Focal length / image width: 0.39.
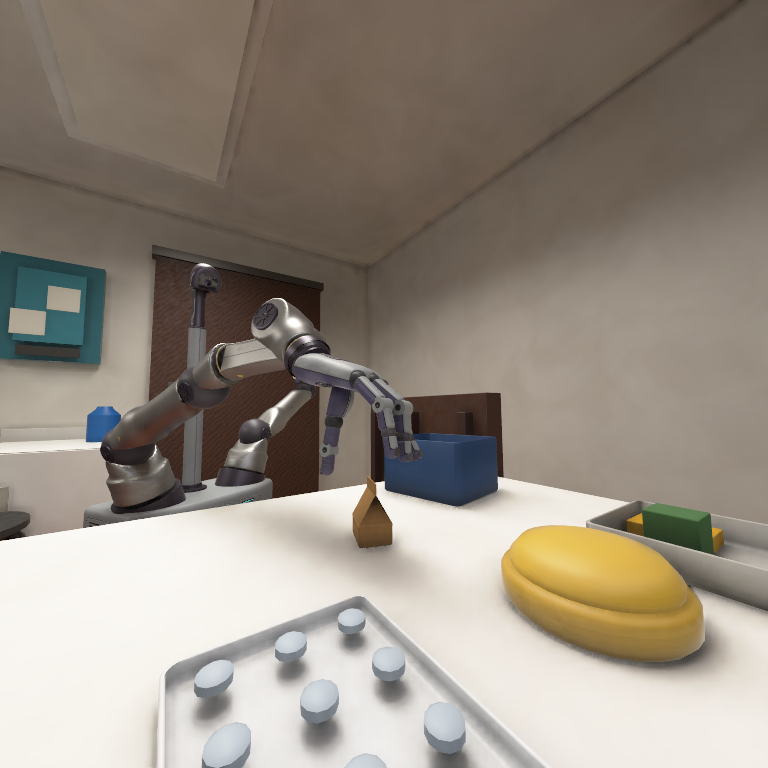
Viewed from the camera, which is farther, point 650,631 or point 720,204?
point 720,204

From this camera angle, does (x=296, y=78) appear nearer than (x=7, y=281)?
Yes

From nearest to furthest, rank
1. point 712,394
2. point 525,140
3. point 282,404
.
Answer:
point 282,404, point 712,394, point 525,140

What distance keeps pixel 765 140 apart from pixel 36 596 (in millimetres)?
2561

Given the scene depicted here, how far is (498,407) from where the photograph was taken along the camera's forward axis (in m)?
0.84

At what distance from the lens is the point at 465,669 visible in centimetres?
20.9

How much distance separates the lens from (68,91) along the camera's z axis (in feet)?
5.71

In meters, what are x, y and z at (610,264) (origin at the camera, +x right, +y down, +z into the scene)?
(1.305, -0.689, 1.863)

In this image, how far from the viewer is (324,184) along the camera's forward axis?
263.2 cm

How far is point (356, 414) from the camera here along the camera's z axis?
12.900 feet

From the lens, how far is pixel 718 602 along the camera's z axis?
279 mm

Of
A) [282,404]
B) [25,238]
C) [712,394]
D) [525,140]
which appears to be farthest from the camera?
[25,238]

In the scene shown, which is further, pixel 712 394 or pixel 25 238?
pixel 25 238

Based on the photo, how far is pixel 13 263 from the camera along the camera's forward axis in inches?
92.06

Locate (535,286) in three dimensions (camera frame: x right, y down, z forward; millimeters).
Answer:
(1051, -676, 2242)

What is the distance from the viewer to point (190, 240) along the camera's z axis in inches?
120.79

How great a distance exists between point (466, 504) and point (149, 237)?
356.6cm

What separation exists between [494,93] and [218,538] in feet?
8.34

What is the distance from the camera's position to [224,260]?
3.22 metres

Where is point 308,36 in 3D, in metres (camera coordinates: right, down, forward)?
(-0.371, -1.709, 1.589)

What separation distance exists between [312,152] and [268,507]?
8.436ft

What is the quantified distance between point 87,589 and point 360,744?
0.31 metres

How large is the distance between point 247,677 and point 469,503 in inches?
17.60
